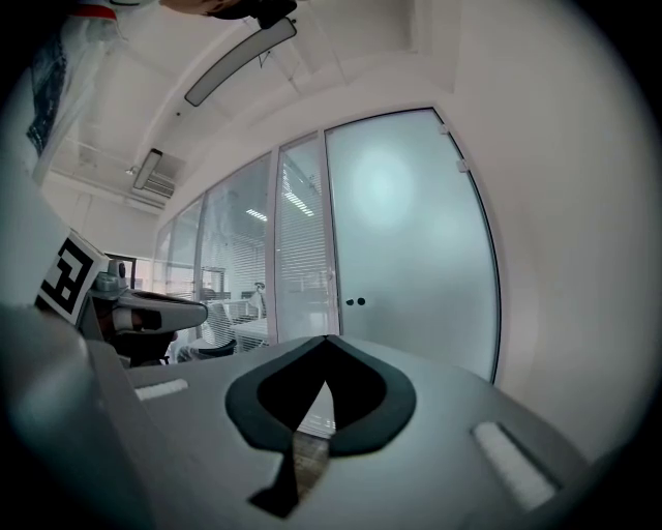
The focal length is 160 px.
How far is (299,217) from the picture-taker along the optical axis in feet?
3.184

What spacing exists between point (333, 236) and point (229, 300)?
0.975 metres

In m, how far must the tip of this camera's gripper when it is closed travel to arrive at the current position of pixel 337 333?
0.763

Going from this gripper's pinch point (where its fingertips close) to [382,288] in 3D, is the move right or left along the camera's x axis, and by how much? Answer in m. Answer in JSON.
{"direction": "right", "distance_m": 0.273}

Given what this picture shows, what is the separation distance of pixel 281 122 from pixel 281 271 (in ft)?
4.753

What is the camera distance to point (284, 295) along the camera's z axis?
3.066 feet

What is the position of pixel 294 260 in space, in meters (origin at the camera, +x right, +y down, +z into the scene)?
(-0.217, 0.004, 0.944)

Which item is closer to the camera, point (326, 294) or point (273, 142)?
point (326, 294)

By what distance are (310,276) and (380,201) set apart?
0.580 metres

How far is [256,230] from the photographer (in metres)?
1.084

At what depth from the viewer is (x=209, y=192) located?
1.470m

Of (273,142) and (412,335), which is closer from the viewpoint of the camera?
(412,335)

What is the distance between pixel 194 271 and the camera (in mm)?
1383

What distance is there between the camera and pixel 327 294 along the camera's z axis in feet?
2.766

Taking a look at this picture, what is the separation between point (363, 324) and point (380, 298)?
0.531ft

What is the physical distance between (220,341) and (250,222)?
1.058m

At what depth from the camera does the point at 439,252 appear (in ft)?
2.238

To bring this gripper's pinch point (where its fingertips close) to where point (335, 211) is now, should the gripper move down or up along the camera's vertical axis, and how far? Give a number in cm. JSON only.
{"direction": "up", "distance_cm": 33.9}

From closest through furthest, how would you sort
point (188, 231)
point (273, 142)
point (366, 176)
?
1. point (366, 176)
2. point (273, 142)
3. point (188, 231)

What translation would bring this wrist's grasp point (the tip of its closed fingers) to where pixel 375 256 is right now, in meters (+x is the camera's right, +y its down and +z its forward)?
(0.247, -0.072, 0.689)

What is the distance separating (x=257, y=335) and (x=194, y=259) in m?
1.184

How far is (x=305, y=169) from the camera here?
101.4 centimetres

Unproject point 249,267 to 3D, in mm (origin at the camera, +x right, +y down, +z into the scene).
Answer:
(-578, 57, 1061)

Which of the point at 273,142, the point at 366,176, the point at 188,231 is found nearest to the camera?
the point at 366,176

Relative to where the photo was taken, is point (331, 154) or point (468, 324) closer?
point (468, 324)

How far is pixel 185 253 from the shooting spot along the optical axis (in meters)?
1.525

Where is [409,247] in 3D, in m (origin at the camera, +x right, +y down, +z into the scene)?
(0.400, -0.060, 0.739)
